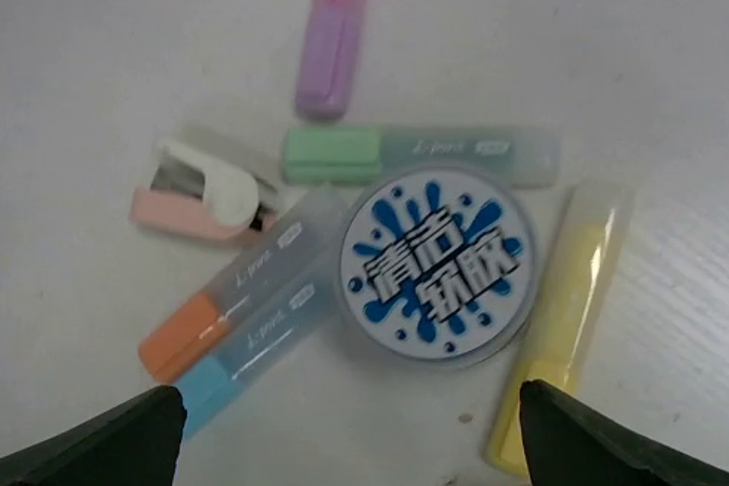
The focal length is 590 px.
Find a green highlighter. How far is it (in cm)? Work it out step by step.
Pixel: (340, 155)
Edge pixels: (282, 153), (558, 157)
Size in pixels = √((558 - 282)² + (157 - 153)²) = 276 px
True size ≈ 11.5 cm
Depth = focal length · true size / size in pixels = 590 · 11.5 / 276 = 24.6 cm
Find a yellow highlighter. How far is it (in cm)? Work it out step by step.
Pixel: (581, 266)
Edge pixels: (532, 318), (591, 337)
Size in pixels = √((591 - 532)² + (337 - 318)²) = 62 px
True size ≈ 2.3 cm
Depth = focal length · true size / size in pixels = 590 · 2.3 / 62 = 21.9 cm
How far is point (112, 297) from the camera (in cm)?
28.2
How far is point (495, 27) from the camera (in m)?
0.250
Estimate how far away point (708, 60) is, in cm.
22.9
